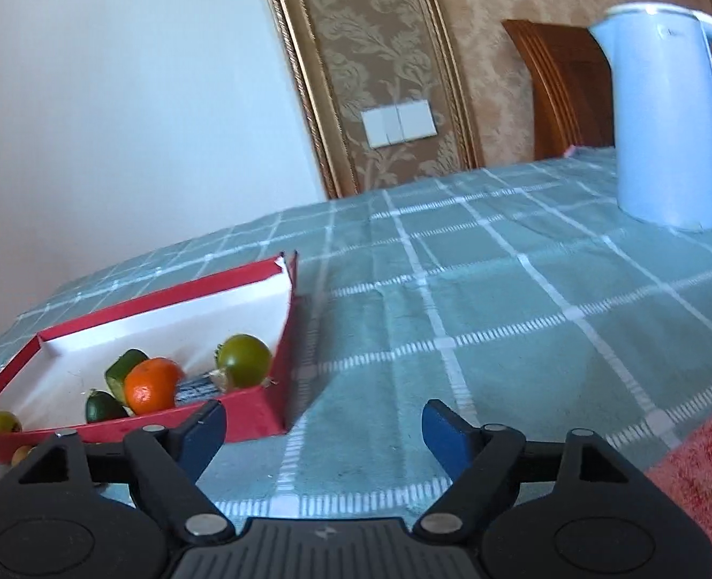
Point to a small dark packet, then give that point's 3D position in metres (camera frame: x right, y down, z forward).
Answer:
(195, 388), at (-0.084, 0.052, 0.194)

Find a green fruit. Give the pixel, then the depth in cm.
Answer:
(244, 360), 22.6 cm

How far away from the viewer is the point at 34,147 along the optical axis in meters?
0.717

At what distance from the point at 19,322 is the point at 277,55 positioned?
0.809m

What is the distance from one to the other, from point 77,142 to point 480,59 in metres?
1.055

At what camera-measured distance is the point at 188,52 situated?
768 millimetres

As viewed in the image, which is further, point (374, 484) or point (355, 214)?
point (355, 214)

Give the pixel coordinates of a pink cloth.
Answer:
(704, 462)

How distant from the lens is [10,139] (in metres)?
0.684

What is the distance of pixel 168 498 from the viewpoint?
0.058 meters

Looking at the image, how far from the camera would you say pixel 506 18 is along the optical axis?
900mm

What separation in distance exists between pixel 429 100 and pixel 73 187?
892mm

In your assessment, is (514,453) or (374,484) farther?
(374,484)

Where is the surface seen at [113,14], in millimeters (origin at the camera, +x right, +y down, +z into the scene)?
(-568, -688, 672)

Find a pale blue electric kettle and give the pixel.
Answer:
(672, 114)

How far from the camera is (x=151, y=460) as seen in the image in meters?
0.070

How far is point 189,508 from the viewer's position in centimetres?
5.6

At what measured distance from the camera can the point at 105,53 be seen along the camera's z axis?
0.703 m

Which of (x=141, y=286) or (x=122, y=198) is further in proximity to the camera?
(x=122, y=198)

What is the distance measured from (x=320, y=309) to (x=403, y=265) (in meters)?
0.090

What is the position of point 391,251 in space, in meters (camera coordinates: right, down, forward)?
(0.035, -0.038, 0.399)
